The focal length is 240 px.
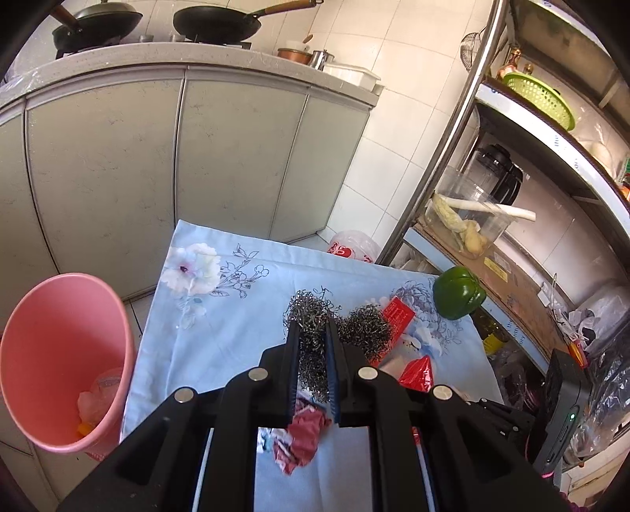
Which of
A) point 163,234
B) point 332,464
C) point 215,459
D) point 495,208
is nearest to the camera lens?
point 215,459

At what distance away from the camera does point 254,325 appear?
26.1 centimetres

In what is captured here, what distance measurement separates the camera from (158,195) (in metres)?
0.52

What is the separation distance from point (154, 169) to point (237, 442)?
0.62 metres

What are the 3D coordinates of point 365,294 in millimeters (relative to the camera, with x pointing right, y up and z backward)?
(77, -41, -349)

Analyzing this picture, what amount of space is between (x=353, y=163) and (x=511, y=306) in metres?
0.87

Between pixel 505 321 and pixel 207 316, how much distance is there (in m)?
0.59

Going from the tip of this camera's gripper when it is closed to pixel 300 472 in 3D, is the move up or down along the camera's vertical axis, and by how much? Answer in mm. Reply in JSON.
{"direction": "down", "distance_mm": 147}

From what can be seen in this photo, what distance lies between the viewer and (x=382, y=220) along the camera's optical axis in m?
1.02

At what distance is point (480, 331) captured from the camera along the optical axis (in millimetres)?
679

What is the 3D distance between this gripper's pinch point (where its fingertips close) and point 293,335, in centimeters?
2.6

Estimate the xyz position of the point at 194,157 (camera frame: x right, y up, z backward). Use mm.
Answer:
(-307, 282, -525)

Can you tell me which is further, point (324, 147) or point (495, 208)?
point (324, 147)

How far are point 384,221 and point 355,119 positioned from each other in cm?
45.8

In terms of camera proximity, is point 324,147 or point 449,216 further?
point 324,147

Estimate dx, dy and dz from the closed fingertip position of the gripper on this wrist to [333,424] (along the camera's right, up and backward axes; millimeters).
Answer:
(20, -120, -72)

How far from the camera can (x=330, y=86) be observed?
2.066ft

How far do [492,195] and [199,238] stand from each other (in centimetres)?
73.0

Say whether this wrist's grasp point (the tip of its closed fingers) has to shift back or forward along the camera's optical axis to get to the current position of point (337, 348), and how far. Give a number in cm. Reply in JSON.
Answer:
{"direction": "back", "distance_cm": 3.5}

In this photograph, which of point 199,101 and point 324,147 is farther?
point 324,147

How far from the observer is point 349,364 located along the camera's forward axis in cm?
8.6

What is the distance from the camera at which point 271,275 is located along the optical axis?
0.32 metres

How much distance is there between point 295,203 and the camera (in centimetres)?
95.7

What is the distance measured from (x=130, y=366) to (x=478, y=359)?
47.4cm

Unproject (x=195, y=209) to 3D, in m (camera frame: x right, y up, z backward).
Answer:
(-0.345, 0.168, -0.638)

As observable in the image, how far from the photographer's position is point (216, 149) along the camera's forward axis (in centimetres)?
55.7

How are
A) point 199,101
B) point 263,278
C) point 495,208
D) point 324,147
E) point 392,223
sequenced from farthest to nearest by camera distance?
point 392,223, point 324,147, point 495,208, point 199,101, point 263,278
